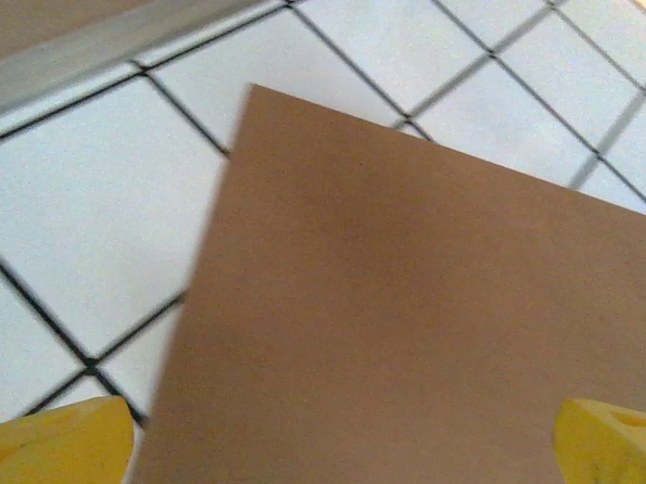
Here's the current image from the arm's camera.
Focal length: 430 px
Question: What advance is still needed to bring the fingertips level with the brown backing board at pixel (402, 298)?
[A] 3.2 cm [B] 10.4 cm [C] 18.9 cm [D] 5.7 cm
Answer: B

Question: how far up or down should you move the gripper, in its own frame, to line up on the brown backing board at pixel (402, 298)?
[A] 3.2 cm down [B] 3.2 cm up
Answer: A

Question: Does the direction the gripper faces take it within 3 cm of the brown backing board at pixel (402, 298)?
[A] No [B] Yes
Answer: A

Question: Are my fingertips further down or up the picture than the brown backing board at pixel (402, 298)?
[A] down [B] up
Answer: A

